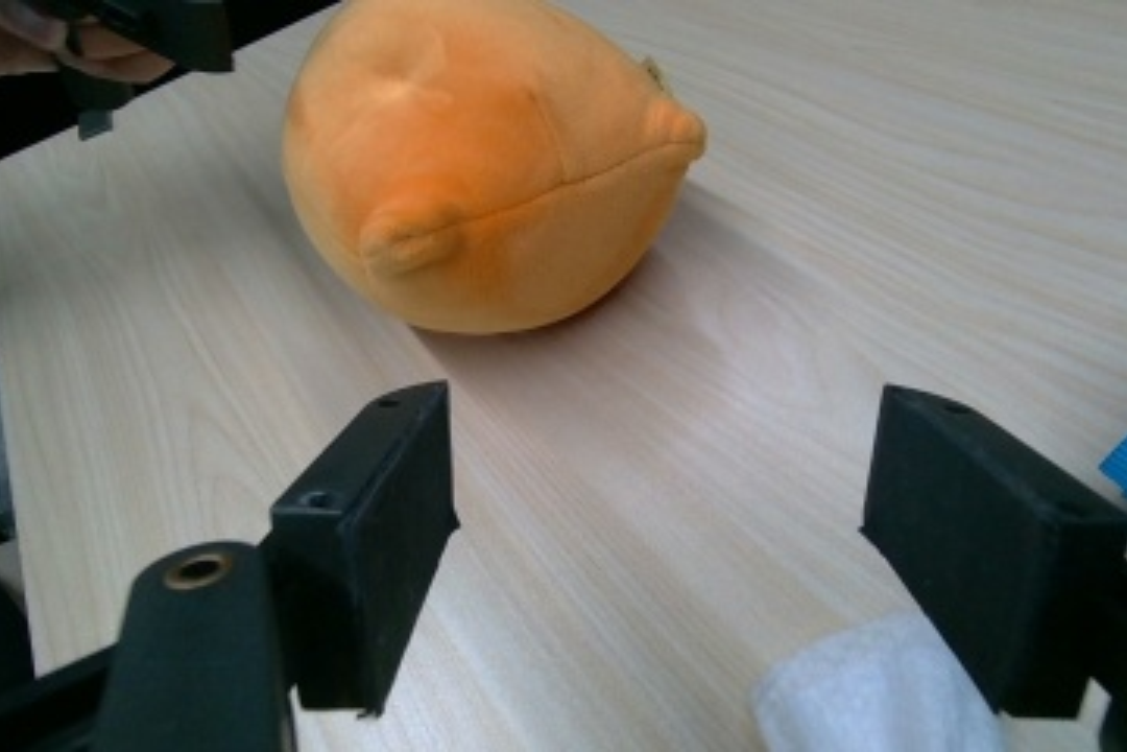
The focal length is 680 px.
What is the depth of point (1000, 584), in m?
0.073
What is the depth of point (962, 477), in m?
0.080
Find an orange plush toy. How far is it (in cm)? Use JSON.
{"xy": [489, 148], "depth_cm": 18.4}
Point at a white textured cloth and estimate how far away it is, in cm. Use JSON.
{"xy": [874, 694], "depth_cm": 14.4}
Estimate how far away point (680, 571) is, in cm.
18.4
